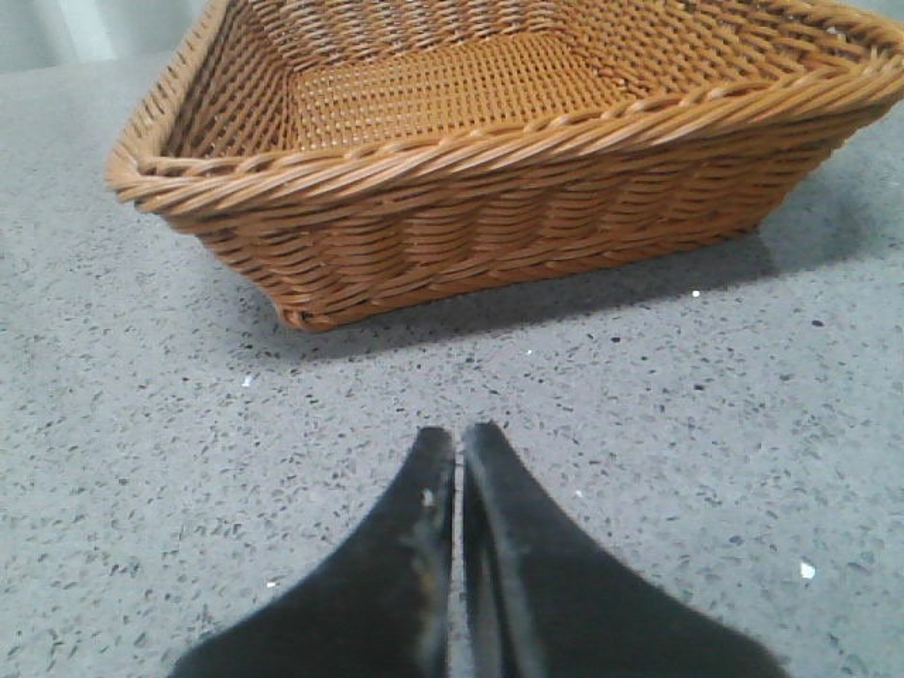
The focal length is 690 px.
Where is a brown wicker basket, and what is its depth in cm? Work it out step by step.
Location: (495, 212)
Endpoints: (108, 165), (819, 165)
Apparent size = 819 - 108 = 711 px
True size: about 20.8 cm
Depth = focal length * true size / apparent size = 690 * 20.8 / 711 = 20.2 cm
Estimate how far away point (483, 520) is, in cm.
8.6
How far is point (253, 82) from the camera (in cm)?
34.5
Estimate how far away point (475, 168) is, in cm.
17.9
